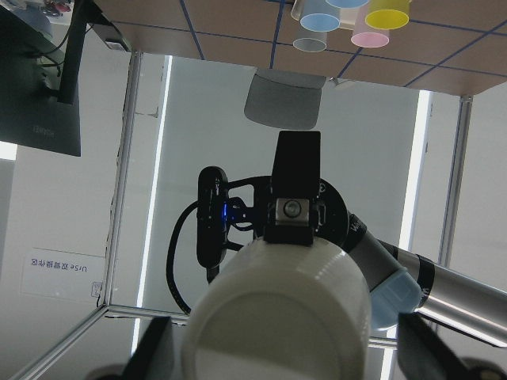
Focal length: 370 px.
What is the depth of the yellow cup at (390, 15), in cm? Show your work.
Physical size ≈ 7.0 cm
Edge pixels: (367, 15), (408, 15)
Size in pixels = 408 - 367 = 41 px
Distance = focal length · physical size / size in pixels = 370 · 7.0 / 41 = 63.2 cm
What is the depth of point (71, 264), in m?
2.374
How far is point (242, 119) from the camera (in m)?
2.410
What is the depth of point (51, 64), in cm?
104.5
